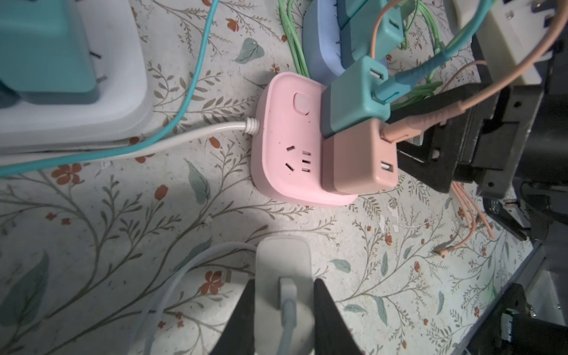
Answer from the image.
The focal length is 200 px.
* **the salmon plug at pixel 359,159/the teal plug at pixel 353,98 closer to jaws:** the salmon plug
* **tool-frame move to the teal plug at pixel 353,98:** right by 4.9 cm; up by 7.2 cm; forward by 8.0 cm
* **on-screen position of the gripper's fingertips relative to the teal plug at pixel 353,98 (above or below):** below
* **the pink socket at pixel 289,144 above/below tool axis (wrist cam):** up by 4.1 cm
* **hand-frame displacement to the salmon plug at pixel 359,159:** right by 4.9 cm; up by 4.0 cm; forward by 5.6 cm
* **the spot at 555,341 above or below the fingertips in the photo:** below
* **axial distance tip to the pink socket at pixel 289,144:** 8.2 cm
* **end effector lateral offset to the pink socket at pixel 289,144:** right by 0.6 cm
